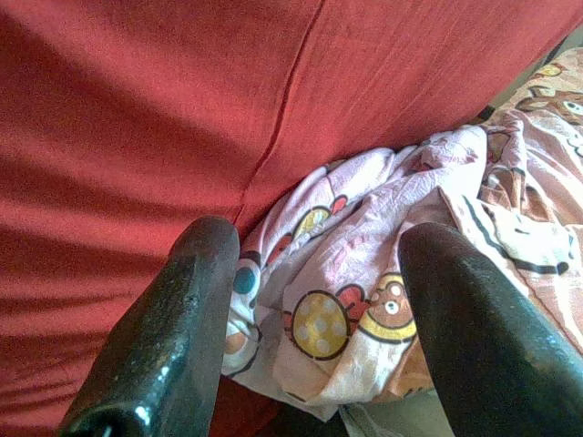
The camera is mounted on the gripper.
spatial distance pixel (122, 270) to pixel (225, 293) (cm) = 21.9
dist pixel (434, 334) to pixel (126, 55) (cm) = 15.0
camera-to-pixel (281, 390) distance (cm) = 40.6
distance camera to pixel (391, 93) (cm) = 38.6
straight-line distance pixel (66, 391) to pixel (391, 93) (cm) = 44.1
